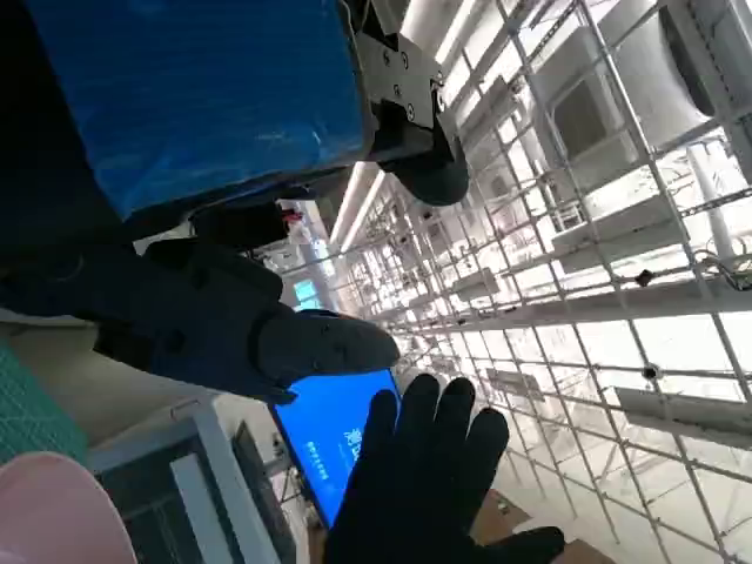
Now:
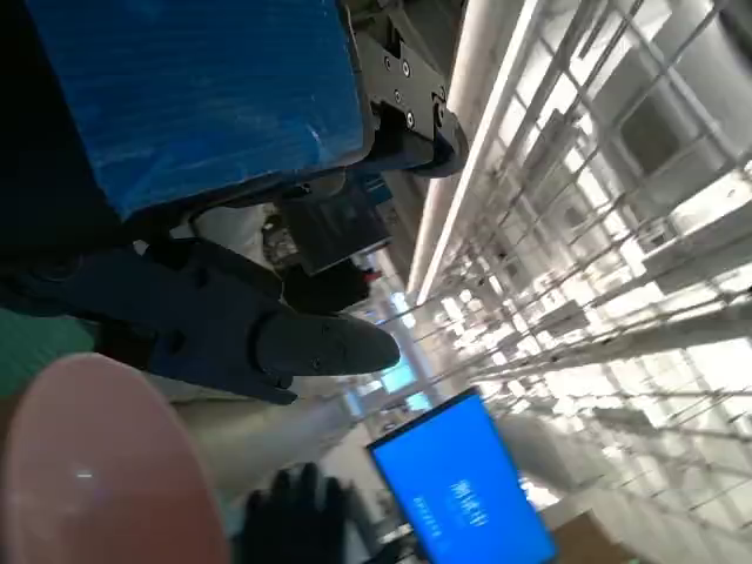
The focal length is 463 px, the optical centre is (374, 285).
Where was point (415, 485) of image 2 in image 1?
[309, 432]
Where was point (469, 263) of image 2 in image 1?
[394, 219]
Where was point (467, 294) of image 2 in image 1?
[388, 249]
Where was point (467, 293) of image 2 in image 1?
[388, 248]
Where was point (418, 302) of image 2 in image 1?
[340, 251]
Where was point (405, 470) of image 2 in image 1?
[301, 415]
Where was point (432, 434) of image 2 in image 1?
[332, 382]
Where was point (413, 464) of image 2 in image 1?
[308, 410]
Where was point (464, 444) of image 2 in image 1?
[362, 395]
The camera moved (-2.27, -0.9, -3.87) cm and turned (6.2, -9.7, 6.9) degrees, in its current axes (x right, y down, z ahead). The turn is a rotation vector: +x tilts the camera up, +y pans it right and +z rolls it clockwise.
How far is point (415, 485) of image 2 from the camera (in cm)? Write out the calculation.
Match in image 1: (309, 432)
Lens distortion: small
Corrected for the turn = (309, 432) rotated by (-6.2, 9.7, -6.9) degrees = (408, 491)
Shift in x = 408 - 415 = -7 px, too small to triangulate
Depth by eye ≈ 114.0 cm
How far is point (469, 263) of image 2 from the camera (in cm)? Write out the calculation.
Match in image 1: (394, 219)
Lens distortion: small
Corrected for the turn = (394, 219) rotated by (-6.2, 9.7, -6.9) degrees = (468, 262)
Shift in x = 468 - 469 = -1 px, too small to triangulate
Depth by eye ≈ 602.0 cm
